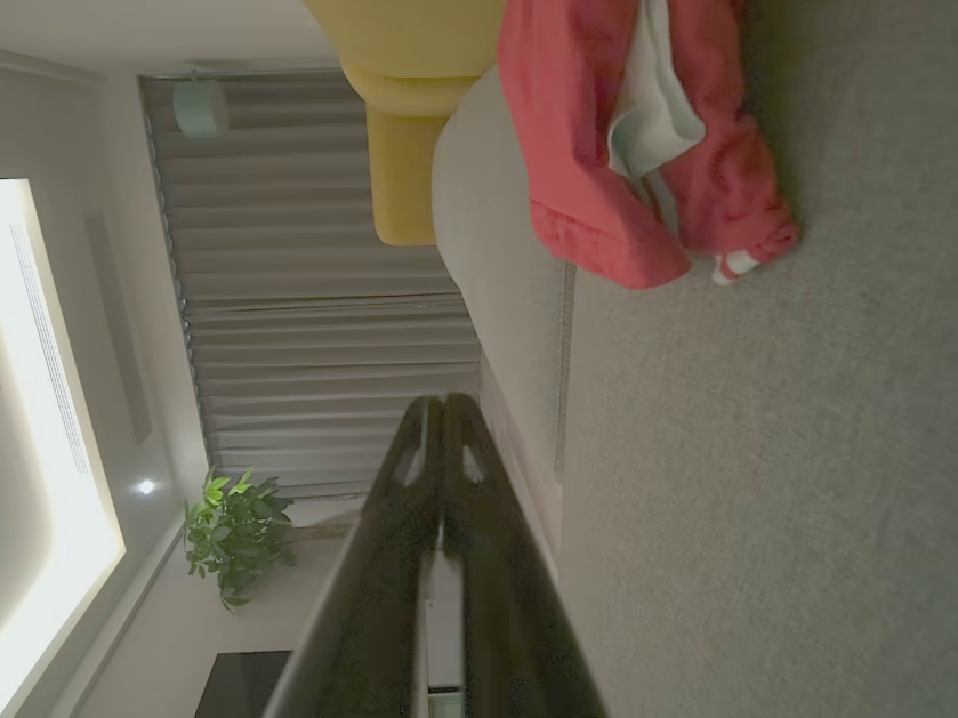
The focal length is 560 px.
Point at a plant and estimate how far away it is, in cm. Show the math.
Position in the image: (236, 533)
Edge pixels: (185, 543), (287, 537)
Span in the image = √((287 - 185)² + (543 - 537)²) = 102 px
Physical span ≈ 60.9 cm
Distance from the camera = focal length × physical span / span in the image = 560 × 60.9 / 102 = 334.4 cm
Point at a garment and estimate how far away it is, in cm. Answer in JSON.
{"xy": [608, 83], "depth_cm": 16.8}
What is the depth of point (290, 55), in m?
2.838
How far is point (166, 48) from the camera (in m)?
2.528
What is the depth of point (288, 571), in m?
3.633
